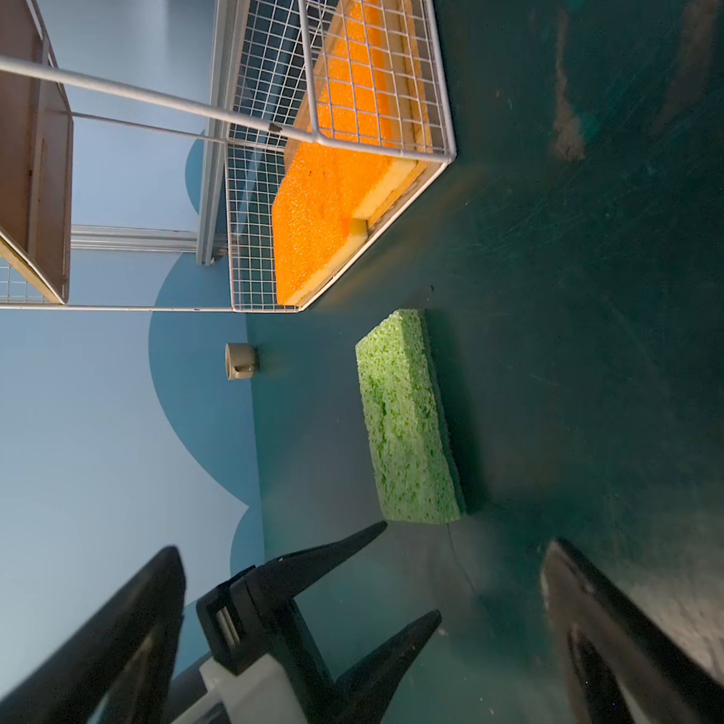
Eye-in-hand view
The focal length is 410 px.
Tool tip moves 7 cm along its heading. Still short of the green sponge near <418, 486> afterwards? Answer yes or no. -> Yes.
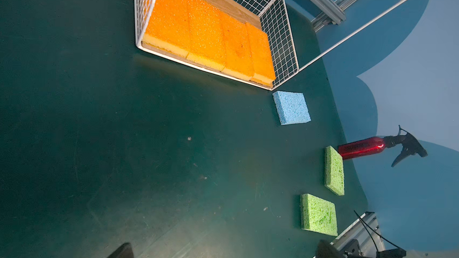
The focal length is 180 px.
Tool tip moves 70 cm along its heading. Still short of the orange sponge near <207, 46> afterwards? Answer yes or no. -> No.
